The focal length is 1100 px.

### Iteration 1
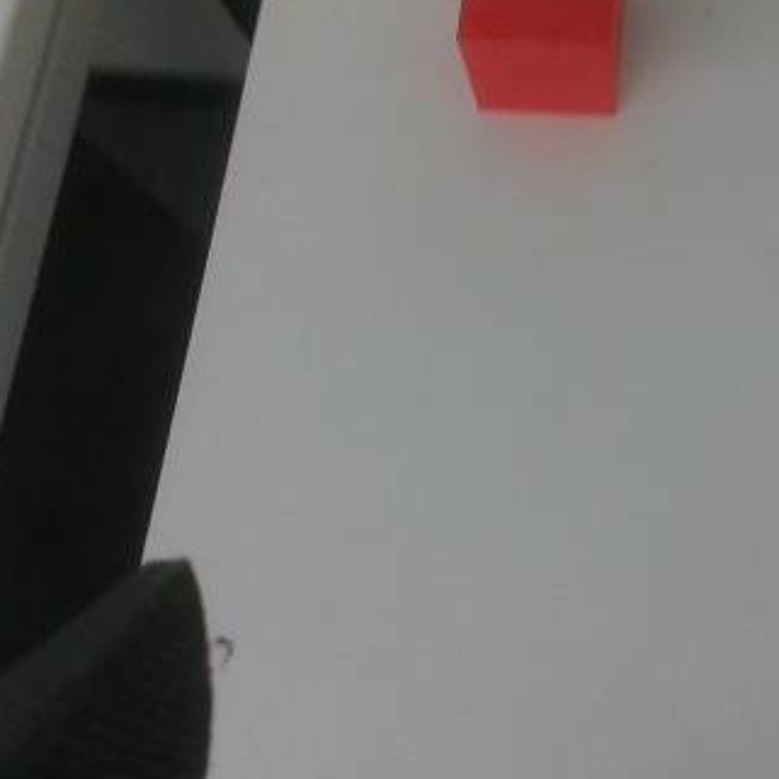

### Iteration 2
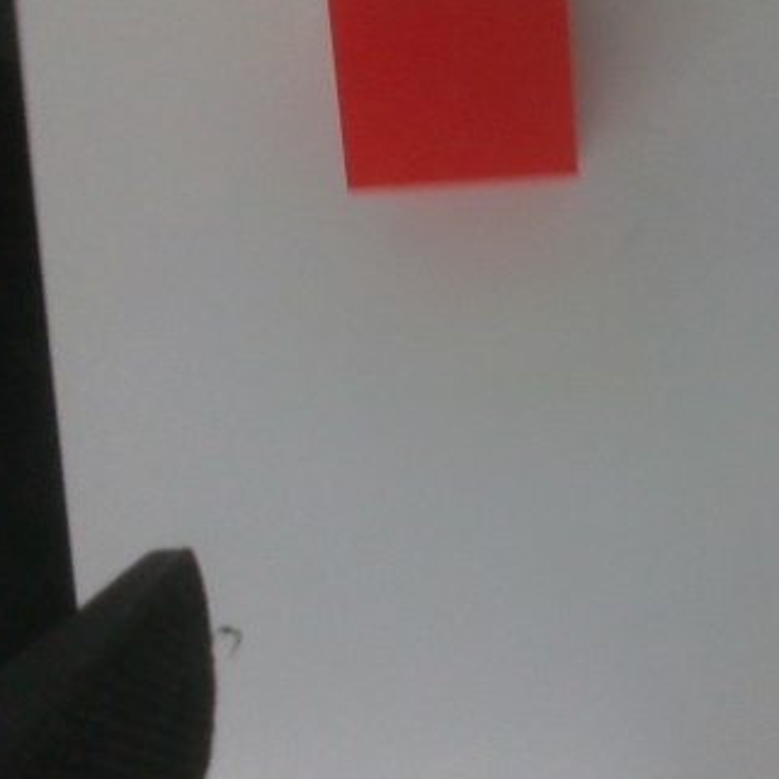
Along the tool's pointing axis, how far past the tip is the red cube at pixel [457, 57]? 0.128 m
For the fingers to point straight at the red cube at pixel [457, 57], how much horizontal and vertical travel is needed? 0.015 m to the left; 0.042 m up
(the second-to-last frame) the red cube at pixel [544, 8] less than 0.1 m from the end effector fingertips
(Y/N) N
